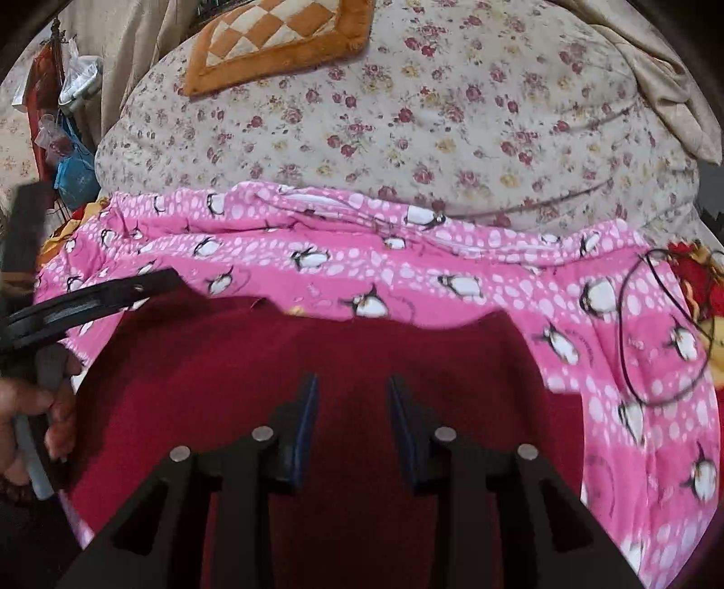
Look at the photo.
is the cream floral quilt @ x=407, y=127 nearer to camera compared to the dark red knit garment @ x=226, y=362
no
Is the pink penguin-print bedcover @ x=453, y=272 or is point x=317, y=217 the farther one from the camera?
point x=317, y=217
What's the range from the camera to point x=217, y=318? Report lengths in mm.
225
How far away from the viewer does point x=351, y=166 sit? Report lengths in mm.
356
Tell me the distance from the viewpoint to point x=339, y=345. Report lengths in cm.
19.4
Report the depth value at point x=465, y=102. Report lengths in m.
0.295
